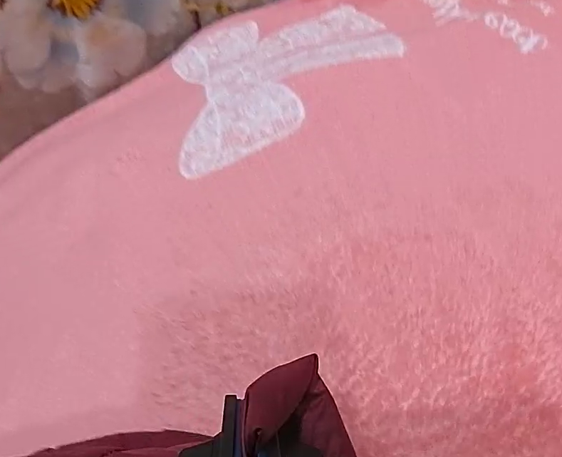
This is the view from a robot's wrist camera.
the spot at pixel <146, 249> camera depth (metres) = 0.286
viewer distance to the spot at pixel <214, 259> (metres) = 0.249
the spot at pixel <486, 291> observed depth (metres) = 0.167
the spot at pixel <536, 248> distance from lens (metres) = 0.171
